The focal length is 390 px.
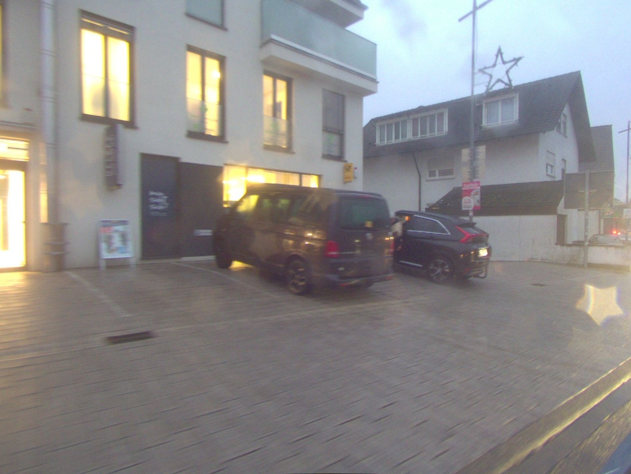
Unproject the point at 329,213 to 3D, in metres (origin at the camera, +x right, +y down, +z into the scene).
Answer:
(0.25, -0.39, 6.77)

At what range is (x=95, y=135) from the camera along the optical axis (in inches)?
375

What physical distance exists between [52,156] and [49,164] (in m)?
0.20

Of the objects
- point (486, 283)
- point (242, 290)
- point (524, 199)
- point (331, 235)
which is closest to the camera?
point (331, 235)

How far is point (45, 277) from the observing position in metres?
8.39

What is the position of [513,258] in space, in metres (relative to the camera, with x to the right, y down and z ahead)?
(9.53, 0.97, 18.43)

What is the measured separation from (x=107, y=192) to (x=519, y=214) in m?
17.0

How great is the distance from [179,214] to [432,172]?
1822 centimetres

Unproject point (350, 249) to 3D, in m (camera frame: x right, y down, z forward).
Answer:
(0.63, 0.21, 6.97)

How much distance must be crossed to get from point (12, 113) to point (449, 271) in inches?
404

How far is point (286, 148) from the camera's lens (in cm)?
1340

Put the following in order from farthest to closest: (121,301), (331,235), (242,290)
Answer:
(242,290) > (331,235) > (121,301)

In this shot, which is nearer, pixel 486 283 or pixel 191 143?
pixel 486 283

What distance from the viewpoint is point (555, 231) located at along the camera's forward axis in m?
17.2

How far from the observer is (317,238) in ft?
22.6

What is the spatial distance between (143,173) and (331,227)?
6.20 m

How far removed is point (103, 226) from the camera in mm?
9228

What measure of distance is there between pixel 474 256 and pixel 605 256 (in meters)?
10.7

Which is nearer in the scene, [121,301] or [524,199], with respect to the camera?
[121,301]

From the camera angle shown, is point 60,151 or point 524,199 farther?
point 524,199

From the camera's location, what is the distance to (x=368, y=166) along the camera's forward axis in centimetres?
2846

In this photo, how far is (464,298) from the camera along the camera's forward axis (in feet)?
25.9

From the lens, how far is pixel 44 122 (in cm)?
870
